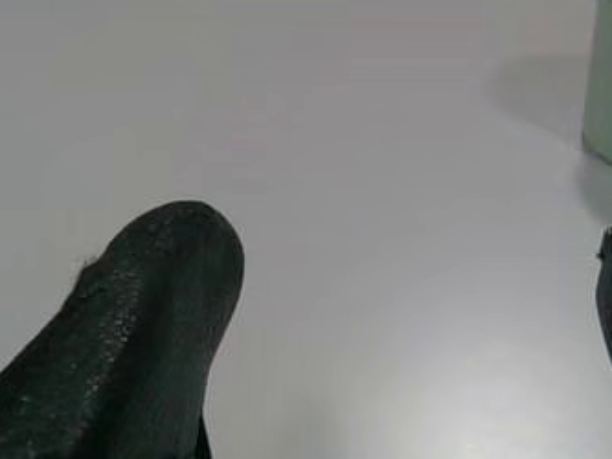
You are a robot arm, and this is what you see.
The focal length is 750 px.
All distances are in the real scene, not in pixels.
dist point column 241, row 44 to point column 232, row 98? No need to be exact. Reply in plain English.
The distance of point column 241, row 44 from point column 232, row 98 is about 7 cm.

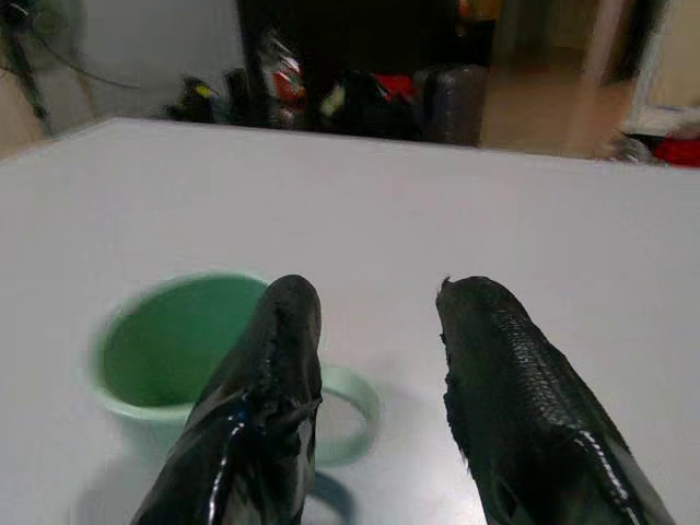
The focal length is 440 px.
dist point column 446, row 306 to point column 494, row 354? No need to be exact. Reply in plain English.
The distance of point column 446, row 306 from point column 494, row 354 is about 2 cm.

